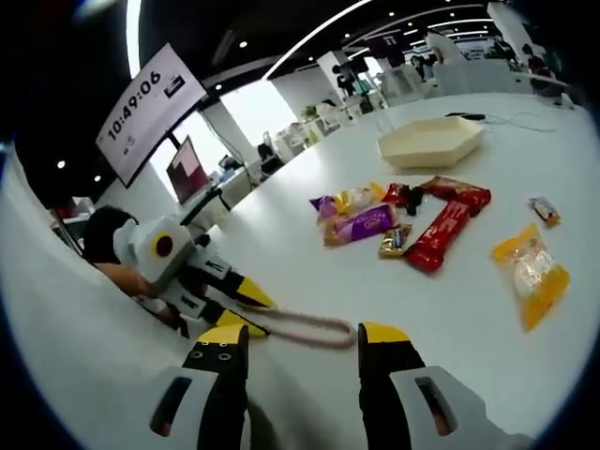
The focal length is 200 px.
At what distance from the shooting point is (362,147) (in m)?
0.473

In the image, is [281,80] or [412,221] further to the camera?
[281,80]

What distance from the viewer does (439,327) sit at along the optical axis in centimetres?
9.9

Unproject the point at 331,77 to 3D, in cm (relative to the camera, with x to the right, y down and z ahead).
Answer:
(82.2, -464.9, 456.4)

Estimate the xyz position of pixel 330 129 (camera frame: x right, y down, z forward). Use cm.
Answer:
(49.7, -192.4, 334.8)

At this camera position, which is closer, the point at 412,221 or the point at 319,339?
the point at 319,339

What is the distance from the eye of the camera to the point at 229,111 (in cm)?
391.4

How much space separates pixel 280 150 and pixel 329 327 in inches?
186.54

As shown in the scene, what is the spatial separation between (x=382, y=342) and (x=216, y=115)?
203.42 inches

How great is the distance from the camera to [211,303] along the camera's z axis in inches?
7.15

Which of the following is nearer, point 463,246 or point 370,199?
point 463,246

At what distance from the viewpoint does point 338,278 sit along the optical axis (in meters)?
0.187

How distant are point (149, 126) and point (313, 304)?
884mm

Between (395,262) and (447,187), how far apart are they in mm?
111

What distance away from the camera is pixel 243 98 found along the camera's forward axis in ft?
13.085

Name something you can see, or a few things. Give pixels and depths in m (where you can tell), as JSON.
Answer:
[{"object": "purple packet", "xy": [361, 225], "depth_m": 0.208}, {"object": "table", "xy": [308, 271], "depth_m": 0.219}, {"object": "yellow bag", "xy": [532, 271]}, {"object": "container", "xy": [431, 142], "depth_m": 0.288}]

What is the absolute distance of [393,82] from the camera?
1.440m

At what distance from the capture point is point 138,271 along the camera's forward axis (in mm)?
159
